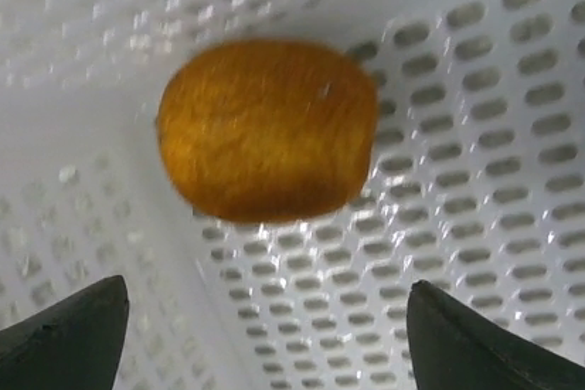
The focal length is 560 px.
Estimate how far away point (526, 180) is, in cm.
17.4
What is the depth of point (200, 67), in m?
0.156
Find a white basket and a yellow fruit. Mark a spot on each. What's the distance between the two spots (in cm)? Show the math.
White basket: pixel (537, 31), depth ≈ 15.5 cm
Yellow fruit: pixel (267, 121), depth ≈ 14.5 cm
Offset across the image ≈ 8.0 cm
Depth offset = 15.5 − 14.5 = 1.0 cm
Straight-line distance = √(offset across the image² + depth offset²) = √(8.0² + 1.0²) = 8.1 cm
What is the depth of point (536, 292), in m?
0.189
